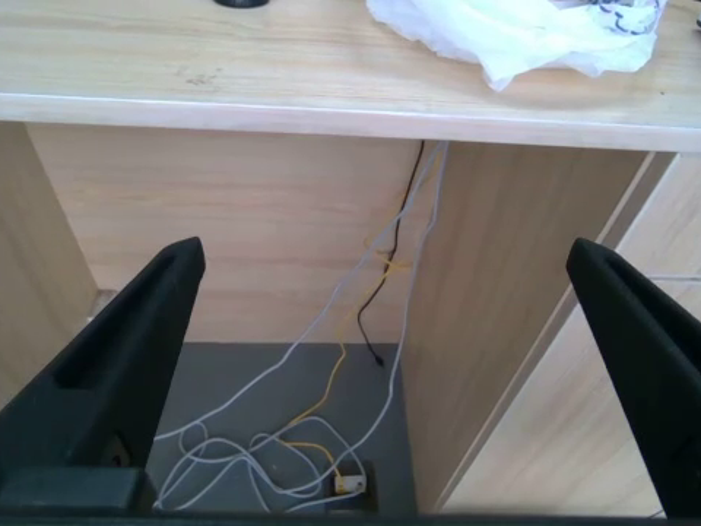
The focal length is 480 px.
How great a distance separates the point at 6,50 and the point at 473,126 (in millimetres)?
310

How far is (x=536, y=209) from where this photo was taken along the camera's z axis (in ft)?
1.807

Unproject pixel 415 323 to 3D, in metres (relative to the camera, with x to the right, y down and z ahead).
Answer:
(0.150, 0.139, 1.123)

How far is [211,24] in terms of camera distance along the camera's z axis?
40.6 cm

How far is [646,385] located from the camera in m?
0.100

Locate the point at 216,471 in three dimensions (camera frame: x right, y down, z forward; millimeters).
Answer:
(-299, 468, 1102)

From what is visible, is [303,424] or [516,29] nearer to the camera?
[516,29]

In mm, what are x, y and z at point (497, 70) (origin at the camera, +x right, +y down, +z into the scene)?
(96, -124, 320)

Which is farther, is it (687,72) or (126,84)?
(687,72)

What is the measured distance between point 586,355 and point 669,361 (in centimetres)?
47.5

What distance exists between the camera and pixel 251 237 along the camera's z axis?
3.472ft

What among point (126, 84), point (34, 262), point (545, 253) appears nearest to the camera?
point (126, 84)

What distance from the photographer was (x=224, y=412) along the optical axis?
3.878ft

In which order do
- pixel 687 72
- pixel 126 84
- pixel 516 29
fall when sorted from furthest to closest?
pixel 687 72 → pixel 516 29 → pixel 126 84

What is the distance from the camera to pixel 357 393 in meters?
1.229

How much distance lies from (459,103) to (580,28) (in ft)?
0.472

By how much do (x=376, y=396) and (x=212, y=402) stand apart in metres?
0.401

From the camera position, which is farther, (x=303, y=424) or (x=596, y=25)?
(x=303, y=424)

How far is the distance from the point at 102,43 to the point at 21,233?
25.61 inches

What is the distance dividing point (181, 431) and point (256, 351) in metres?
0.264

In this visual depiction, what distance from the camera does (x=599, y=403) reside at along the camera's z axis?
0.602 meters

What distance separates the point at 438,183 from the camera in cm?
94.3

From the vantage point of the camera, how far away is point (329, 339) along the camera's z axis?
52.15 inches
